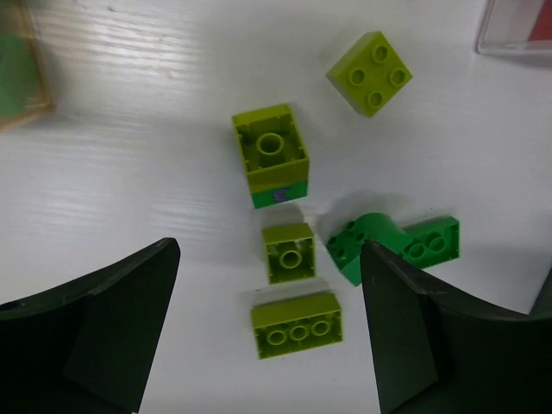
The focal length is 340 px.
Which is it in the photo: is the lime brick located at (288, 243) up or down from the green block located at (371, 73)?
down

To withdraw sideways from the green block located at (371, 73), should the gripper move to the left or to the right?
left

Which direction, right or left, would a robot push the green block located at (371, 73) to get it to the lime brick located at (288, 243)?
left

